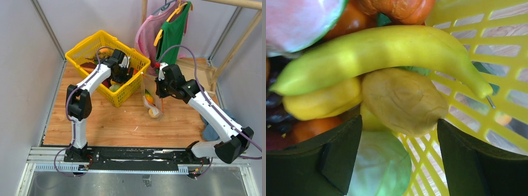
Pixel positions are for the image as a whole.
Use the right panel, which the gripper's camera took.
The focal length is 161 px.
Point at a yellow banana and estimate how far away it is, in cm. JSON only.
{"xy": [380, 53], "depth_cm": 12.7}
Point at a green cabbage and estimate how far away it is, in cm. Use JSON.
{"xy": [383, 167], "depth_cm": 14.5}
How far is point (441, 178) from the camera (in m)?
0.157
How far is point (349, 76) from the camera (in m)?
0.131
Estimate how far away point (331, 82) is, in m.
0.127
